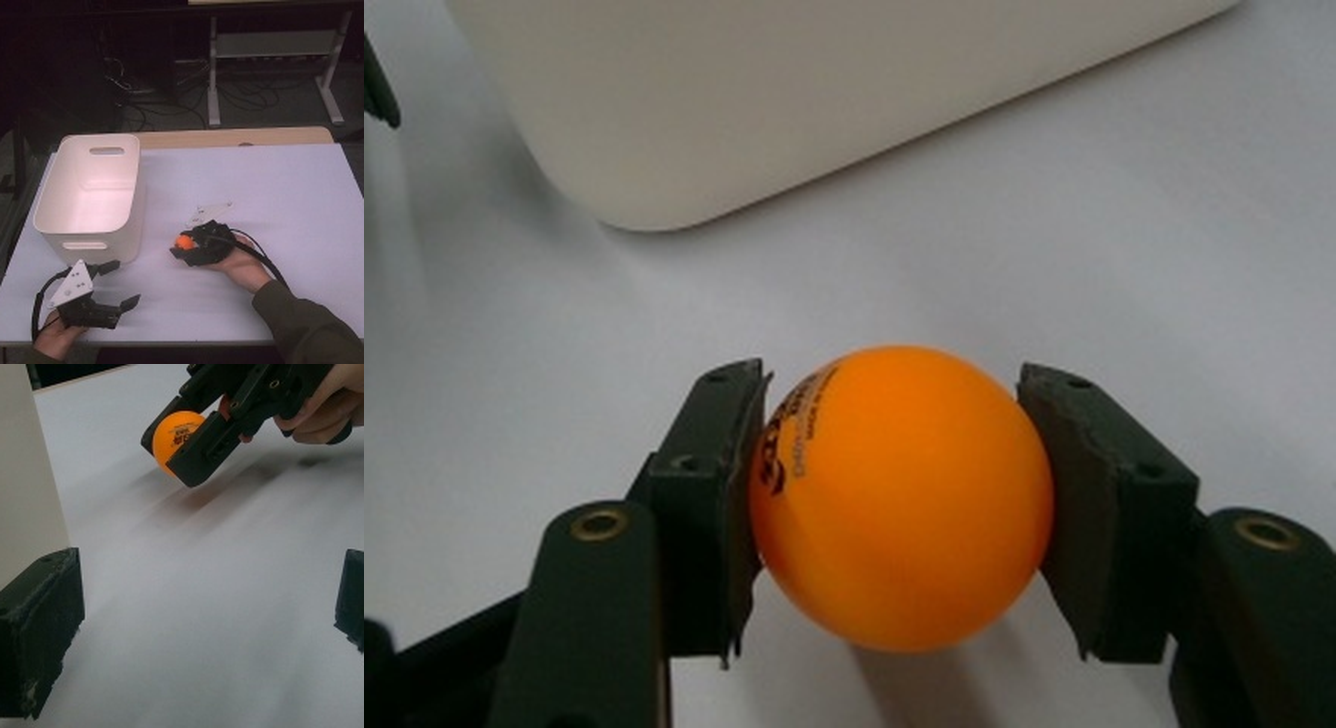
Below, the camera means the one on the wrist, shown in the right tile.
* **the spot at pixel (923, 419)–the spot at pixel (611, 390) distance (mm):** 110
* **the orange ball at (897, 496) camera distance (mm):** 62
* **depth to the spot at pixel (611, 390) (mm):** 155
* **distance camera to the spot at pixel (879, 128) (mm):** 176
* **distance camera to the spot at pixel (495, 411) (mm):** 154
